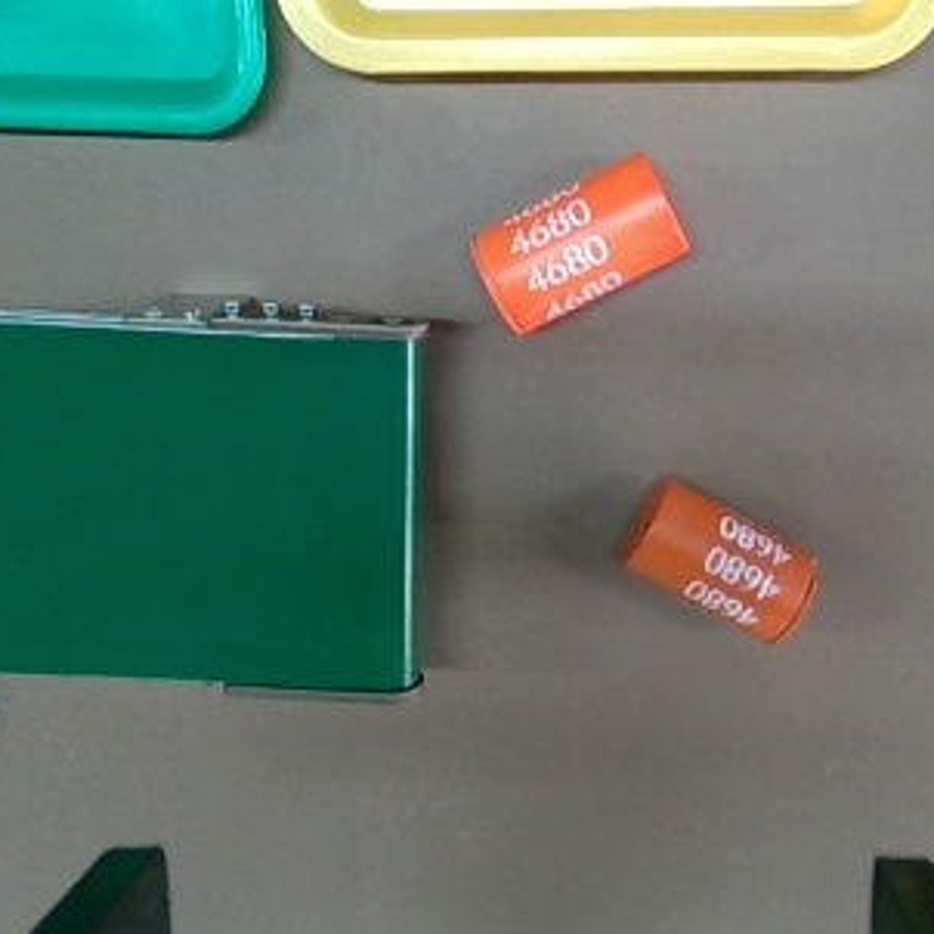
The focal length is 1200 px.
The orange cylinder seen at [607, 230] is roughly 4 centimeters across.
